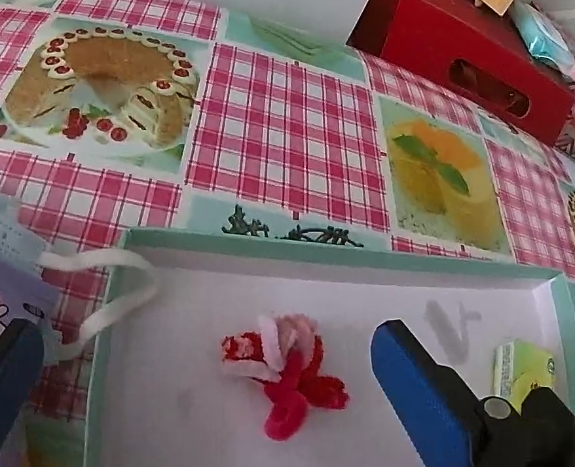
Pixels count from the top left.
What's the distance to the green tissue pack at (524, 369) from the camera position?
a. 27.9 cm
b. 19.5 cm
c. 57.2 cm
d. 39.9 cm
b.
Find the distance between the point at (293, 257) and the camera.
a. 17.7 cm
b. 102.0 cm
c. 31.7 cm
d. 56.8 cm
a.
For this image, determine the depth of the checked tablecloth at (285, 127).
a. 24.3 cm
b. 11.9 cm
a.
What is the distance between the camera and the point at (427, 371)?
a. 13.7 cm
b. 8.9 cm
b.
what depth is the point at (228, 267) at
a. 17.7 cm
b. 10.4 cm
a.
